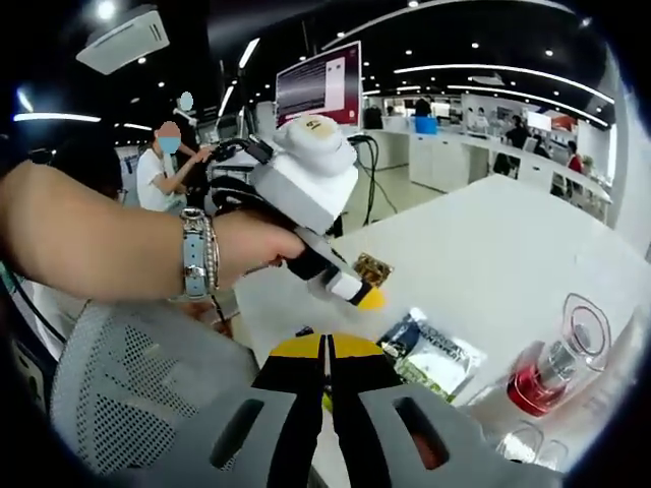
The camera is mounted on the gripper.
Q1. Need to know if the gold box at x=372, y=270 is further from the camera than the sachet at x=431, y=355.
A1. Yep

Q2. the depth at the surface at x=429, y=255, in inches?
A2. 13.4 in

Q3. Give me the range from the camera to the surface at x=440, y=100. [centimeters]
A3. 416.5 cm

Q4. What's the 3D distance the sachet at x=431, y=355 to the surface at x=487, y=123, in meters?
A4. 5.943 m

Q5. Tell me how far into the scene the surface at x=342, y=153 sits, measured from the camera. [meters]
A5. 0.137 m

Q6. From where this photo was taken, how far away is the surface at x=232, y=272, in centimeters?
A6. 14.3 cm

